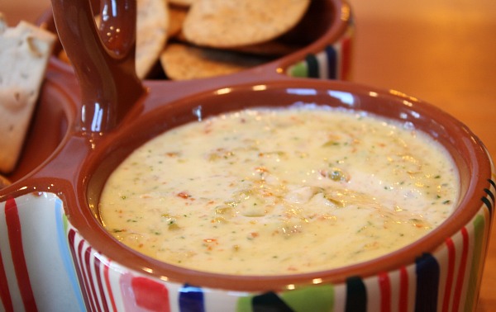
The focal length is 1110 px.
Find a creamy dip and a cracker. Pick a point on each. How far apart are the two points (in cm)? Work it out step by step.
Creamy dip: pixel (280, 192), depth ≈ 35.2 cm
Cracker: pixel (202, 62), depth ≈ 45.7 cm
Difference across the image ≈ 5.8 cm
Depth difference = 45.7 - 35.2 = 10.5 cm
Distance = √(difference across the image² + depth difference²) = √(5.8² + 10.5²) = 12.0 cm
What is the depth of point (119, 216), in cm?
34.5
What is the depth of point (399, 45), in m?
0.551
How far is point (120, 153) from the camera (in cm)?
37.3
